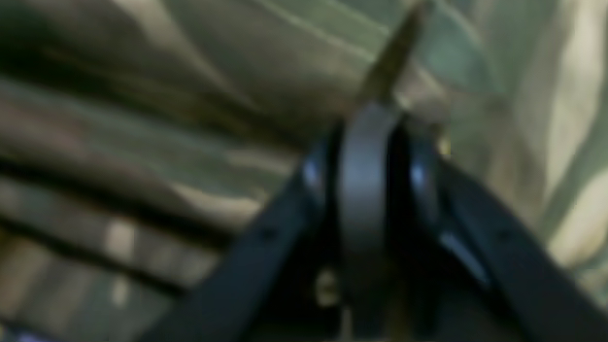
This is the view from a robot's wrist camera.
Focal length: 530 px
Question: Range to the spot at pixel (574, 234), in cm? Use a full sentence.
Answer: The camera is separated from the spot at pixel (574, 234) by 11.4 cm.

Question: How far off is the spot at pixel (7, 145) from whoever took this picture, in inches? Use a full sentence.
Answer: Looking through the camera, the spot at pixel (7, 145) is about 5.7 in away.

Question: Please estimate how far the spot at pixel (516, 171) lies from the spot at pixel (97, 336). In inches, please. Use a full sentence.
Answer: The distance separating the spot at pixel (516, 171) and the spot at pixel (97, 336) is roughly 4.5 in.

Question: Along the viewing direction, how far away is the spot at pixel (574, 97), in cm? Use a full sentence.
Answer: The spot at pixel (574, 97) has a depth from the camera of 10.5 cm.

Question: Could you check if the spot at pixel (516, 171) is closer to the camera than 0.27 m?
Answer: yes

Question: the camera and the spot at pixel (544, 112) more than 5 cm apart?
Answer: yes

